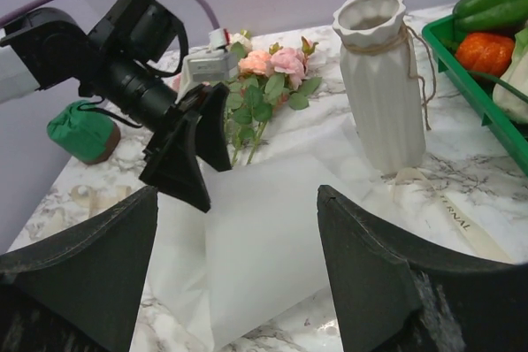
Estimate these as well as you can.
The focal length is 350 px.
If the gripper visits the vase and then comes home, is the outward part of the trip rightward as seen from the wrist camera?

Yes

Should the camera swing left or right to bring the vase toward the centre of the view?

Right

